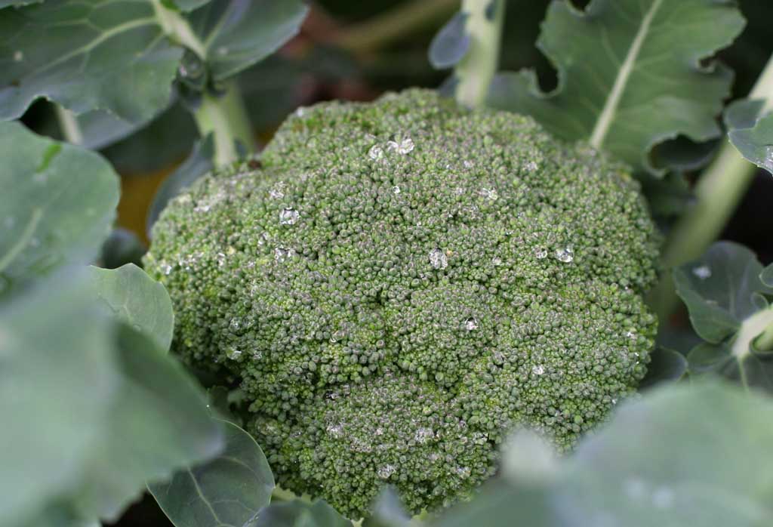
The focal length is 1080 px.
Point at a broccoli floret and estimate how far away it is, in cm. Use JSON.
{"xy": [412, 291], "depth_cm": 30.2}
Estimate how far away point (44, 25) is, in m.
0.34
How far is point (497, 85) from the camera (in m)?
0.37
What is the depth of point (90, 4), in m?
0.34
